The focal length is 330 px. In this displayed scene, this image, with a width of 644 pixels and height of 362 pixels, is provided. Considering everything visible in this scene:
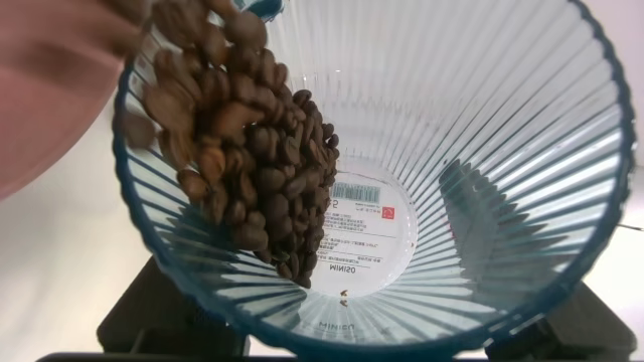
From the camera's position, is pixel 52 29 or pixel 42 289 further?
pixel 42 289

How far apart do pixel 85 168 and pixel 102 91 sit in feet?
0.402

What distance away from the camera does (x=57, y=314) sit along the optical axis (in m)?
0.204

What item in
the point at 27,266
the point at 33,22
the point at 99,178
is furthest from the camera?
the point at 99,178

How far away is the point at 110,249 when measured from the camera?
24.3 cm

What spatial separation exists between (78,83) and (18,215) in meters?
0.104

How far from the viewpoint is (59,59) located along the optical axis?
4.03 inches

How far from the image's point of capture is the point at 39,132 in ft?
0.306

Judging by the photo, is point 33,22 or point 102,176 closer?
point 33,22

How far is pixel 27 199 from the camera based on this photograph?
163 mm

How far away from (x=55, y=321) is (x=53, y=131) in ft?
0.566

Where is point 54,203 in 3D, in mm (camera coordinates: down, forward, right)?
(11, 181, -148)

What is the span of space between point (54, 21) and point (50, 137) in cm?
3.9

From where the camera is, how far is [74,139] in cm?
9.5

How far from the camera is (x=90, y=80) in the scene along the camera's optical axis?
10.4 centimetres

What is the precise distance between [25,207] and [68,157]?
35mm

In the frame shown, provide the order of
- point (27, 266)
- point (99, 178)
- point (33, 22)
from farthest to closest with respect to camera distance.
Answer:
point (99, 178) > point (27, 266) > point (33, 22)

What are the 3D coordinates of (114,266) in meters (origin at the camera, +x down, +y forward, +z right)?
(0.064, 0.253, -0.160)

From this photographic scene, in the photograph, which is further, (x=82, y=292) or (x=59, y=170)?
(x=82, y=292)

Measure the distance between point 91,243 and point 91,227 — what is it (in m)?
0.012

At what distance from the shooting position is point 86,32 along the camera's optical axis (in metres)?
0.104

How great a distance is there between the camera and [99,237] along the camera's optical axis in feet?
0.744

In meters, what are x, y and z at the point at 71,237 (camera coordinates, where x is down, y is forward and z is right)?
(0.033, 0.200, -0.153)
